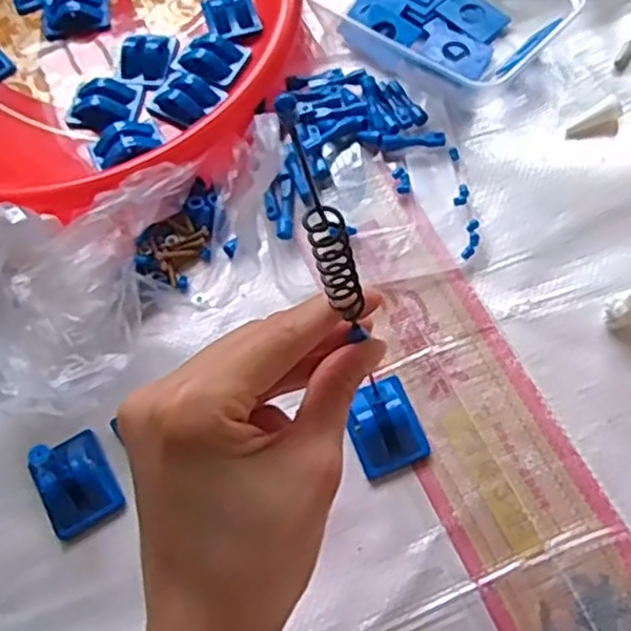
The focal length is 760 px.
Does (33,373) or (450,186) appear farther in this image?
(450,186)

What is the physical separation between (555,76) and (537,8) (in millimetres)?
56

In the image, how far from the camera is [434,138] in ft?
1.450

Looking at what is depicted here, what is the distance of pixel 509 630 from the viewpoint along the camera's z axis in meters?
0.330

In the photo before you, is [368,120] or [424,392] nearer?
[424,392]

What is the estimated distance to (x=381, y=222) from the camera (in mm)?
430

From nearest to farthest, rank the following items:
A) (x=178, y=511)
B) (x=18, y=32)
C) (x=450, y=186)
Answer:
(x=178, y=511) → (x=450, y=186) → (x=18, y=32)

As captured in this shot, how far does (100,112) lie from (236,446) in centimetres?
30.4

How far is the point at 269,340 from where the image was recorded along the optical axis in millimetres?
257

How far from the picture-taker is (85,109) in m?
0.482

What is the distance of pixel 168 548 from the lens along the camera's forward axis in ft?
0.816

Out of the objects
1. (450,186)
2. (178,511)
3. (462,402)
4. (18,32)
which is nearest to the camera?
(178,511)

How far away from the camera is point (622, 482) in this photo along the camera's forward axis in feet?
1.154

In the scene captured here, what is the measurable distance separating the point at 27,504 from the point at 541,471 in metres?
0.249

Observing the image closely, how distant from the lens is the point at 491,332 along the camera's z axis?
0.394 meters

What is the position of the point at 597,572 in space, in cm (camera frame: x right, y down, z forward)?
(12.6, 11.4, 33.5)

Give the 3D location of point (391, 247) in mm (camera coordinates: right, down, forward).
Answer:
(43, -39, 423)

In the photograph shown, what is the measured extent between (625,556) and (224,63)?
364mm

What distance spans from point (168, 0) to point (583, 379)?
1.246 feet

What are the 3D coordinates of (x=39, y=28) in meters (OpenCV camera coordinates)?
(-0.188, -0.198, 0.532)

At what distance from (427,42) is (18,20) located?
0.284 m

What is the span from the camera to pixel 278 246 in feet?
1.417
